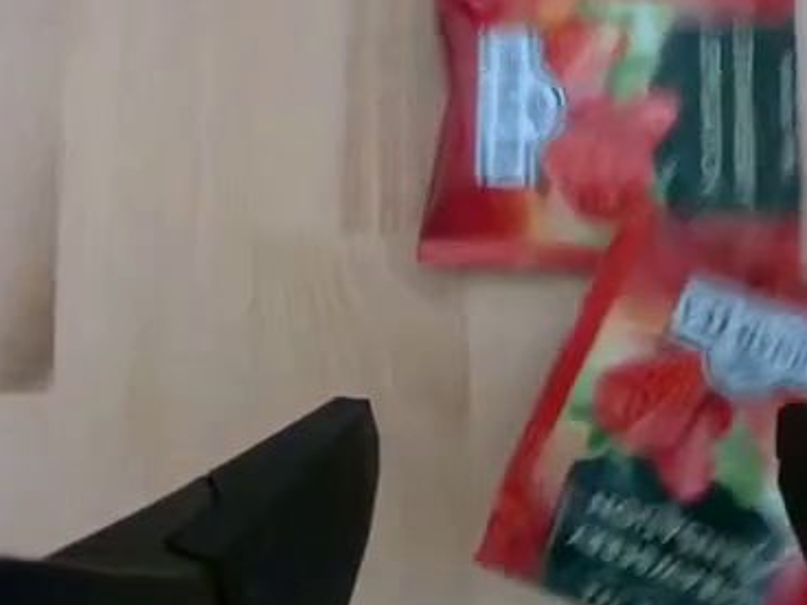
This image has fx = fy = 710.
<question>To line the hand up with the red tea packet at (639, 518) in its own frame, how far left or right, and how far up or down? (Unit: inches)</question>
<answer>0.6 in right, 1.3 in down</answer>
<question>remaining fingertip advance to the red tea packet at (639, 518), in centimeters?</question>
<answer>1.8 cm</answer>
